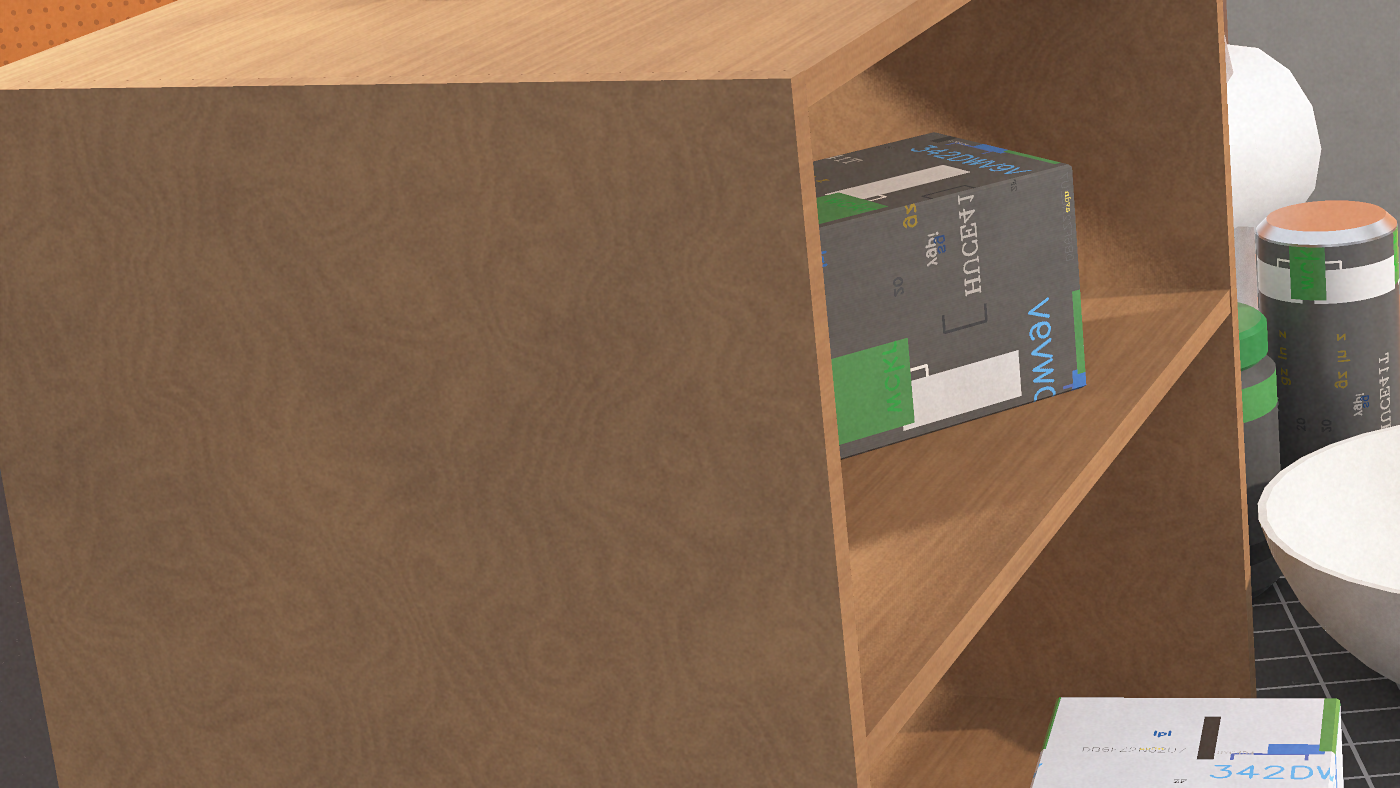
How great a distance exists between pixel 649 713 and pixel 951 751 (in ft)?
1.158

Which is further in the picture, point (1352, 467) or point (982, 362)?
point (1352, 467)

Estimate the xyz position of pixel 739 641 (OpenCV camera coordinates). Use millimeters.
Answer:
(9, 55, 657)

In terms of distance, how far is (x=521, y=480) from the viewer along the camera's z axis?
2.185 ft

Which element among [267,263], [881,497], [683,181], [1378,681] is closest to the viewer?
[683,181]

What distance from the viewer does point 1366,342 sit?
1.123m

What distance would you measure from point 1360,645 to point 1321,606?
18 millimetres

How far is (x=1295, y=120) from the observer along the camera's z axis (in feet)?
4.221

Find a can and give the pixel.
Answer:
(1331,321)

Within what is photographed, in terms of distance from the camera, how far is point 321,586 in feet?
2.288

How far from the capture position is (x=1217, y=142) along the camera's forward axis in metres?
0.950

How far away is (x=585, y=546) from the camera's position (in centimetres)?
66.5

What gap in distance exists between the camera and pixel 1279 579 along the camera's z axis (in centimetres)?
114.4

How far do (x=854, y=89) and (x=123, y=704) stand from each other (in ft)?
1.217

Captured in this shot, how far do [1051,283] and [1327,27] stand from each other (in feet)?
8.822

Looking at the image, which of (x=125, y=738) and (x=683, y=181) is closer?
(x=683, y=181)

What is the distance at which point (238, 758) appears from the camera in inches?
28.51

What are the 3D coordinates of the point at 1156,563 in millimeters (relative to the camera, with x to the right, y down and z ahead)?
(155, 58, 1006)
